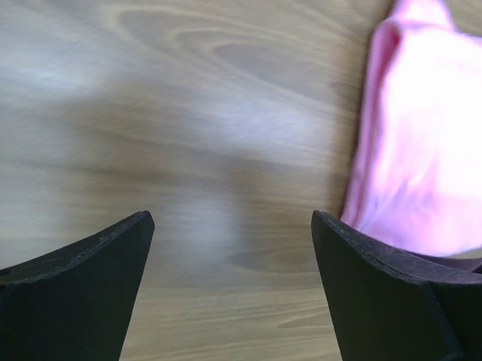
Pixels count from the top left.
<question>What's the approach-axis offset to the pink shirt seen at x=422, y=135 from the fingertips (centimetres)? A rough figure will do. Answer in a sentence.</question>
<answer>The along-axis distance from the fingertips to the pink shirt seen at x=422, y=135 works out to 11 cm.</answer>
<question>What is the lateral distance, with direction, from the gripper tips to the pink shirt seen at x=422, y=135 (centimetres)? A rough figure will do. Answer in a sentence.</question>
<answer>The arm's lateral step to align the jaws with the pink shirt seen at x=422, y=135 is 16 cm right.</answer>
